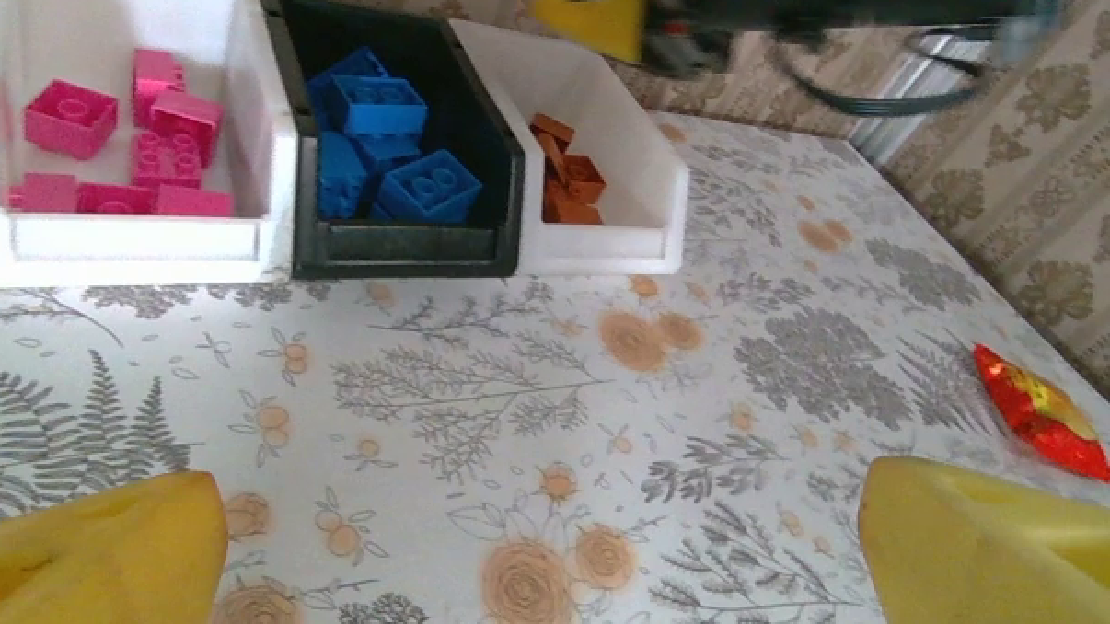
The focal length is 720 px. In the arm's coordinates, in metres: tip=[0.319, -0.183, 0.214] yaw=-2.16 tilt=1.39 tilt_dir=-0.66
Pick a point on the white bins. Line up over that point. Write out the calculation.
White bins: pixel (116, 249)
Going straight down, the gripper lands: below the picture
Error right in the picture ≈ -0.122 m
Error up in the picture ≈ 0.175 m
Picture right, in the arm's axes = (cos(yaw), sin(yaw)) = (cos(-2.16), sin(-2.16)) = (-0.556, -0.831)
Picture up, in the arm's axes = (-sin(yaw), cos(yaw)) = (0.831, -0.556)
Move = error right * picture right + error up * picture up = -0.122 * (-0.556, -0.831) + 0.175 * (0.831, -0.556) = (0.213, 0.004) m
Goal = tip + move = (0.319, -0.183) + (0.213, 0.004) = (0.532, -0.179) m
Length of the move = sqrt(0.213^2 + 0.004^2) = 0.213 m
Already lined up (within 0.02 m)? 0.213 >= 0.02, so no
